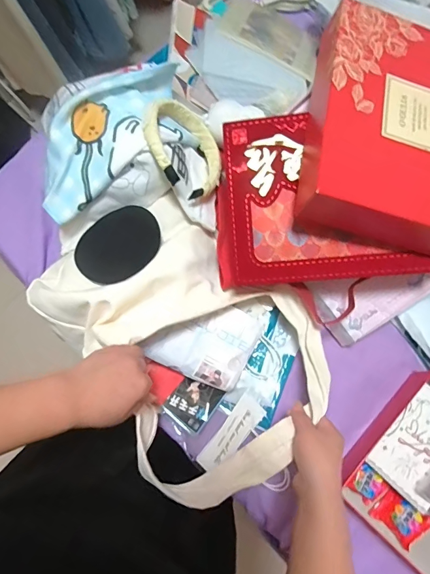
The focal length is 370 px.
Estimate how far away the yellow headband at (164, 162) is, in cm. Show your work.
Opposite edges: (156, 101), (211, 195)
Real span ~ 16.2 cm
Apparent span = sqrt((211 - 156)**2 + (195 - 101)**2) = 109 px
Distance = focal length * real span / apparent span = 370 * 16.2 / 109 = 55.0 cm
